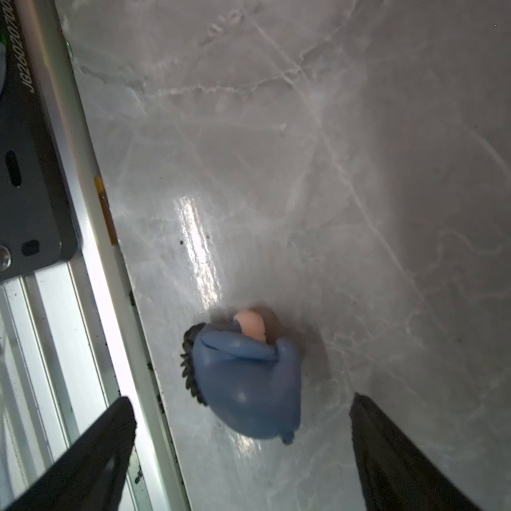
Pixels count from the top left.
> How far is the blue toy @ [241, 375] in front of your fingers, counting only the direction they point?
0.4 inches
